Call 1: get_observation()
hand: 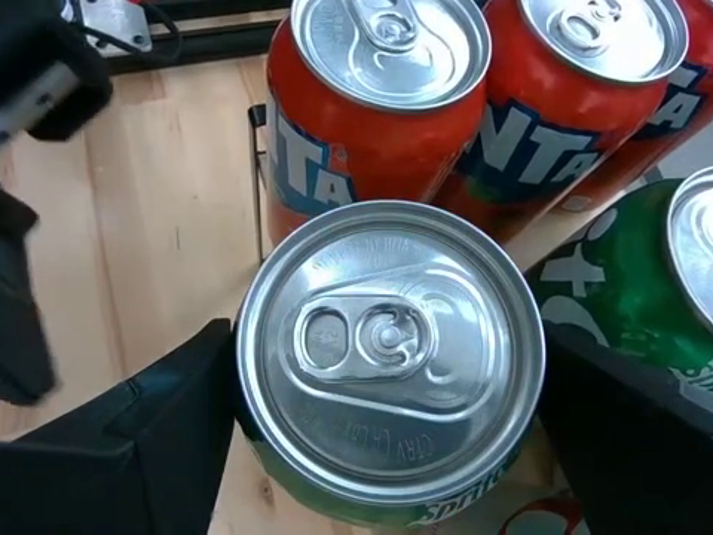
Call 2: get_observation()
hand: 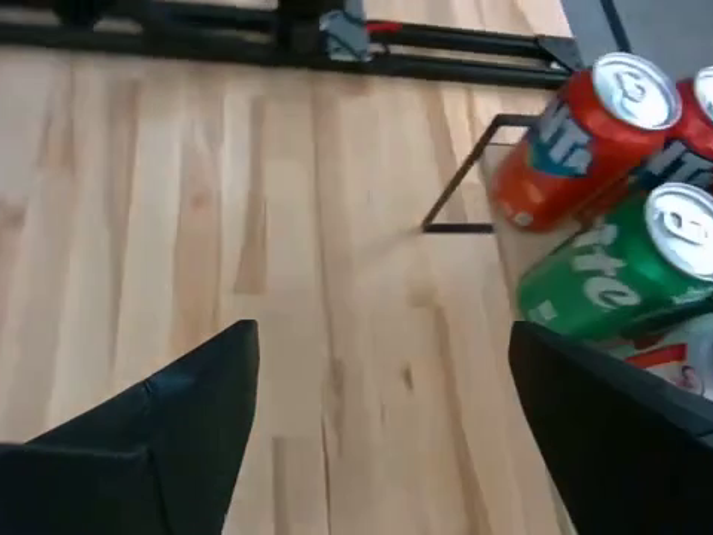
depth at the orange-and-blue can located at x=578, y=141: 27.6 centimeters.
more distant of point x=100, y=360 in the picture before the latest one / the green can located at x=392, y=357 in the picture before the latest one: Point x=100, y=360 in the picture before the latest one.
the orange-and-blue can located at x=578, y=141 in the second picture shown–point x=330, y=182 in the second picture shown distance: 29.0 centimeters.
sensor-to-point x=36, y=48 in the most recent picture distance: 50.8 centimeters.
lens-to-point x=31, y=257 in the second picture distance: 42.6 centimeters.
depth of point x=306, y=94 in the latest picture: 55.9 centimeters.
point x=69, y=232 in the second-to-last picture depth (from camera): 36.3 centimeters.
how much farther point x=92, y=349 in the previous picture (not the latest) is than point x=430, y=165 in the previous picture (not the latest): 20.0 centimeters.
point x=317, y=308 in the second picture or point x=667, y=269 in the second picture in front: Point x=667, y=269 in the second picture.
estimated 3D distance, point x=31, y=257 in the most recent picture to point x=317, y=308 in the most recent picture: 26.1 centimeters.
